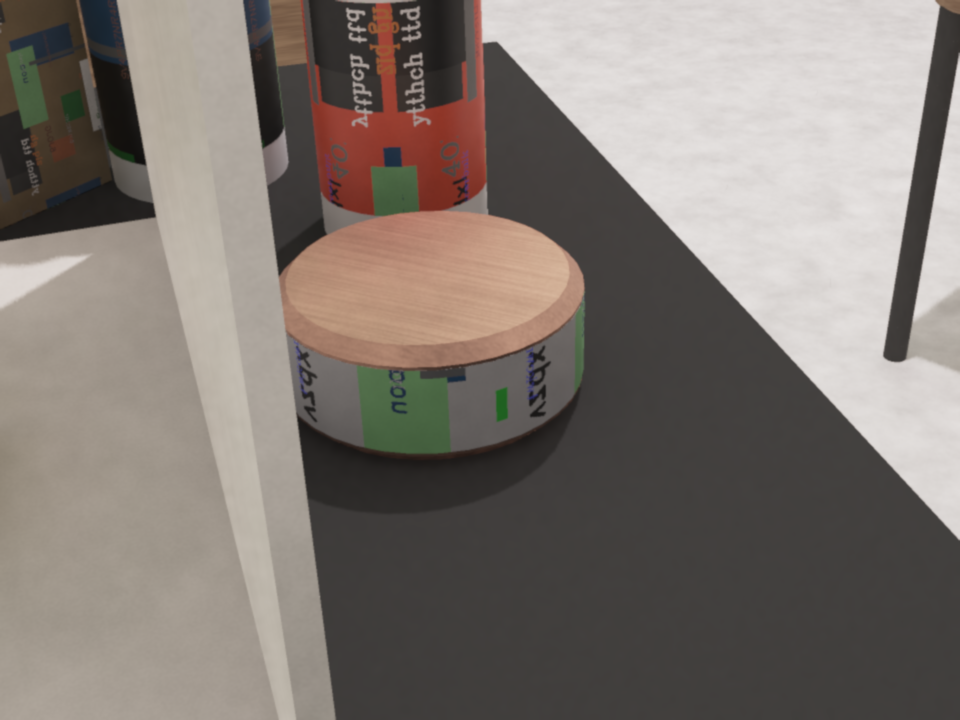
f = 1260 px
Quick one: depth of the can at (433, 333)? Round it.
12 in.
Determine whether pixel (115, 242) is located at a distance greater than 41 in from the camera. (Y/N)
N.
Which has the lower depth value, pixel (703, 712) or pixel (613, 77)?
Pixel (703, 712).
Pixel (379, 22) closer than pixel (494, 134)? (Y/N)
Y.
